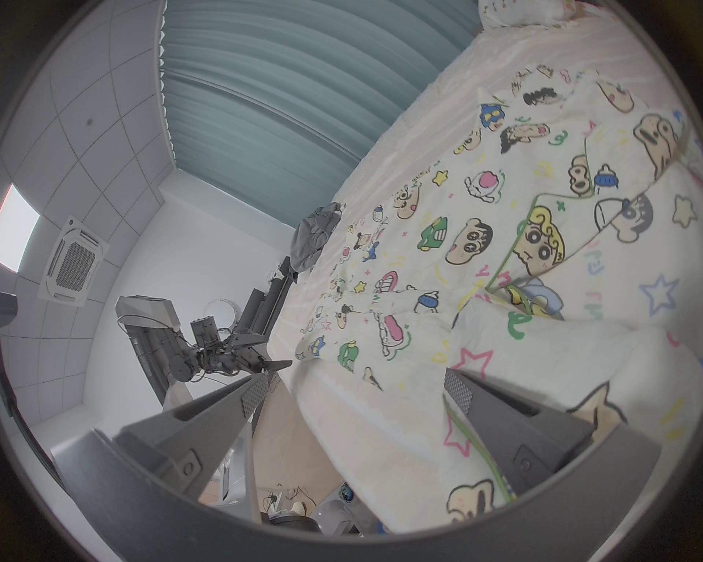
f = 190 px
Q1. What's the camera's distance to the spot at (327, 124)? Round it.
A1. 1.29 m

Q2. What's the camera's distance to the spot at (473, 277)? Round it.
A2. 0.14 m

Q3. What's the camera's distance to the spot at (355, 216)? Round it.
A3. 0.59 m

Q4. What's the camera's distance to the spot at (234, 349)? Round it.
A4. 0.32 m

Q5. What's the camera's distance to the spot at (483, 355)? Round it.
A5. 0.08 m

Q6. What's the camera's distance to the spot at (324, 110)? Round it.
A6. 1.18 m

